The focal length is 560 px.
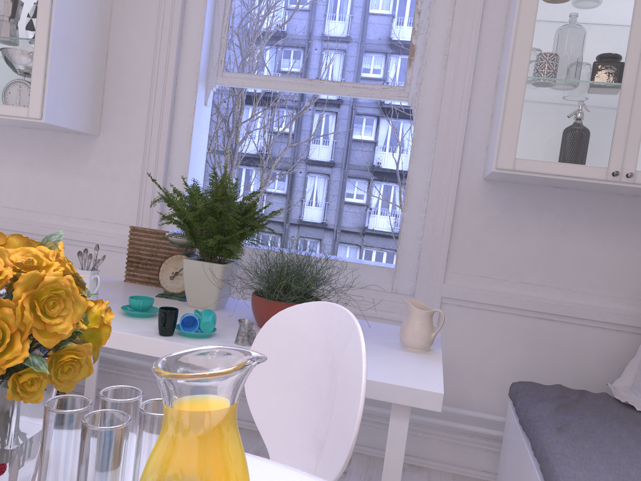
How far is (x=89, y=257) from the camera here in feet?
5.88

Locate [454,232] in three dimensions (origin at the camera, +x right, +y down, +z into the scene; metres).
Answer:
(0.57, -0.04, 2.35)

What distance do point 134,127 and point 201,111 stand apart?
0.32 m

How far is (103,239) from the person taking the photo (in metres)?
2.66

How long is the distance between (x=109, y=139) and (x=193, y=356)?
2355mm

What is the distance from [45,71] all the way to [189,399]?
7.24 feet

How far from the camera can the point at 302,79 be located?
2.60m

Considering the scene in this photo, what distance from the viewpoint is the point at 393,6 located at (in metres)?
2.51

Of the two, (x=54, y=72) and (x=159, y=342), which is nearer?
(x=159, y=342)

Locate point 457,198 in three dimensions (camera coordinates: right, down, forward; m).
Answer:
(0.58, -0.18, 2.34)

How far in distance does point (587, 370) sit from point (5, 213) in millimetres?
2806

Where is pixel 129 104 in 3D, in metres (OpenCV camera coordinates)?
(-0.91, -0.65, 2.63)

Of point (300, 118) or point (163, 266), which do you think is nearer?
point (163, 266)

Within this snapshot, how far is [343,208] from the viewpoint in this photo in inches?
229

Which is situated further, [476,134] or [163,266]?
[476,134]

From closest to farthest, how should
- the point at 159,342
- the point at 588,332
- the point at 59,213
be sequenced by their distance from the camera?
the point at 159,342
the point at 588,332
the point at 59,213

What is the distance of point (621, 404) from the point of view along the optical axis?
1.96 metres

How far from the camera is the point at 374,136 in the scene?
18.8 feet

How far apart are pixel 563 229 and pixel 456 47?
0.88 metres

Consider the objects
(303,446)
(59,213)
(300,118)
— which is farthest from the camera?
(300,118)

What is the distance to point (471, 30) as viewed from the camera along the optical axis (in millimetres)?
2299

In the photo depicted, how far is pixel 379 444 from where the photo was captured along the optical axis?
242cm

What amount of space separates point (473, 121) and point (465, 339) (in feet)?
3.02
